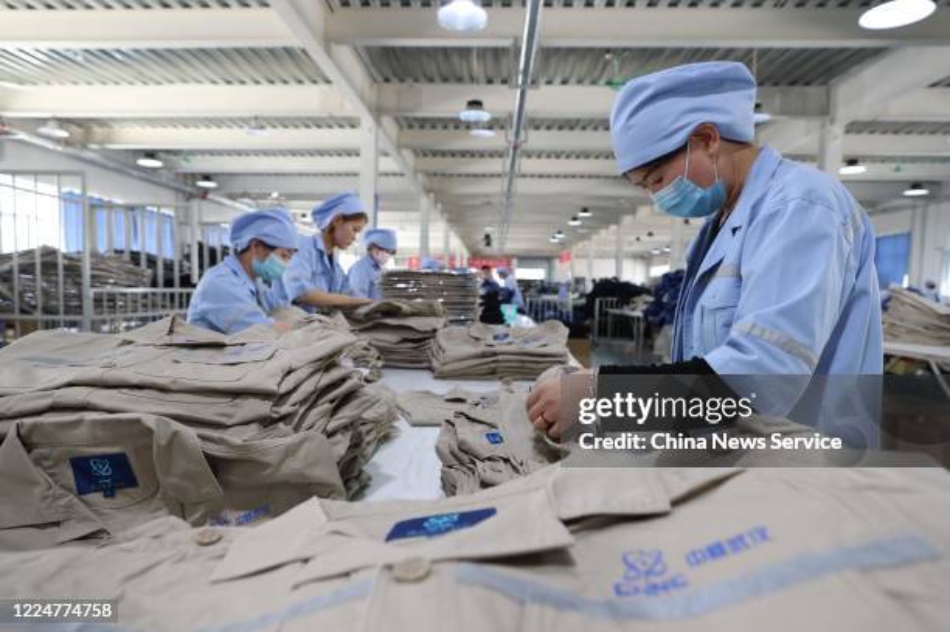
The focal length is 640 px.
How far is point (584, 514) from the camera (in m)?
0.662
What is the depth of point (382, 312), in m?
2.139
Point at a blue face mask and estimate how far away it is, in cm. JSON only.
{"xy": [689, 196], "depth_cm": 121.2}
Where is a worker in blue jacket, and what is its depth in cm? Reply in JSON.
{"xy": [745, 239], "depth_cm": 107.3}
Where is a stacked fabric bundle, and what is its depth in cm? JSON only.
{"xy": [499, 350], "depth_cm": 191.9}
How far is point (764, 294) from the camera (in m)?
0.981
